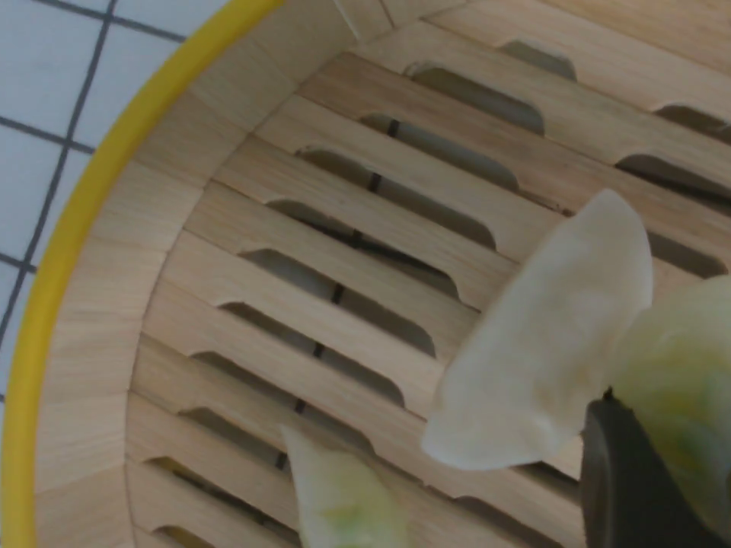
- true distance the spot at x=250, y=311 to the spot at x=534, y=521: 0.083m
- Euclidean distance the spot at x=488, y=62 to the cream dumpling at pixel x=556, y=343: 0.066m
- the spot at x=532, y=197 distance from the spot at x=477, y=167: 0.015m
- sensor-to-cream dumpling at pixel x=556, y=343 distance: 0.142m
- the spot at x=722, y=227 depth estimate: 0.145m
